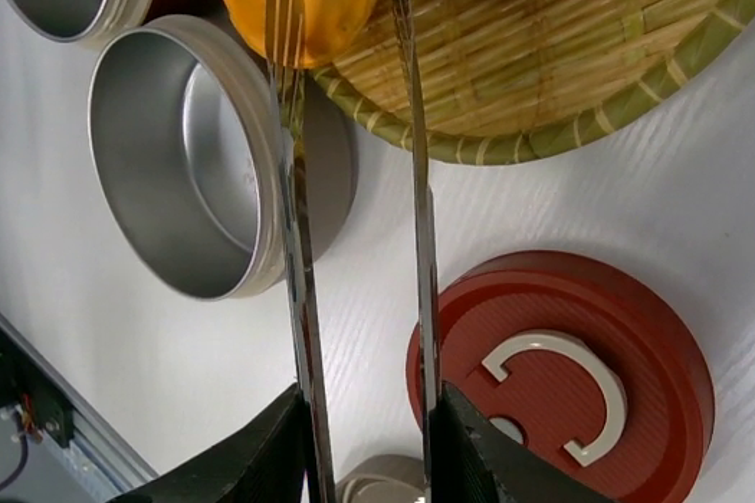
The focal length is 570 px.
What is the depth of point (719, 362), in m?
0.185
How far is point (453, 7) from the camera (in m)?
0.181
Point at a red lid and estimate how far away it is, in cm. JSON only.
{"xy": [573, 357], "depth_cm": 19.8}
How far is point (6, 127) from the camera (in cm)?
40.9
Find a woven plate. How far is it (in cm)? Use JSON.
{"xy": [531, 76], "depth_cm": 17.1}
